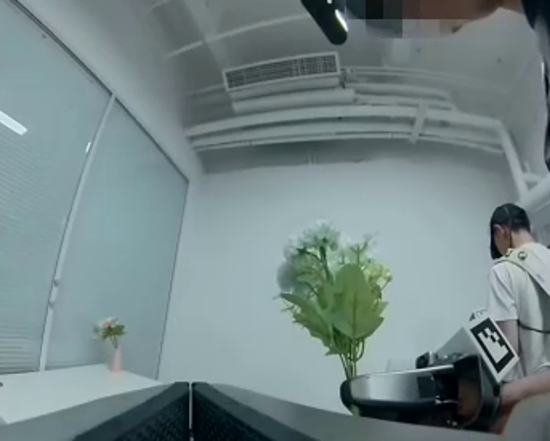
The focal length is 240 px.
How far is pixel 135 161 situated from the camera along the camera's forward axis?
144.2 cm

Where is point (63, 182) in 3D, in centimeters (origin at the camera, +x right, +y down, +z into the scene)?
(-97.1, -23.4, 86.7)

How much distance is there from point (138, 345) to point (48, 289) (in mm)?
836

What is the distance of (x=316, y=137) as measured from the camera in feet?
7.409

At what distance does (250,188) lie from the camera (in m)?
2.335

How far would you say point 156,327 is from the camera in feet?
5.121

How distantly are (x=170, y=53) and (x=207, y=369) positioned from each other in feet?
8.369

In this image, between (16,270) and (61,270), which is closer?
(16,270)

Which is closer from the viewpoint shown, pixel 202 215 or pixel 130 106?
pixel 130 106

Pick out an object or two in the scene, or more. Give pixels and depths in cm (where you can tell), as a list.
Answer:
- white shirt (525, 292)
- white rectangular table (52, 388): 49.6 cm

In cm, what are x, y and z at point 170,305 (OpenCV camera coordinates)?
(-83.7, 70.2, 178.2)

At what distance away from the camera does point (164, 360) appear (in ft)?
5.183

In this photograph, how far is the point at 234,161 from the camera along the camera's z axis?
2.515 metres

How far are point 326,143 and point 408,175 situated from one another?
0.830 meters

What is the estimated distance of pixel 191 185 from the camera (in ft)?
7.339

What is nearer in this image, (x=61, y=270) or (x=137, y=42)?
(x=61, y=270)

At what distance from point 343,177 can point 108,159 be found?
196.6 cm

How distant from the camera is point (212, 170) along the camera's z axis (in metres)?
2.457
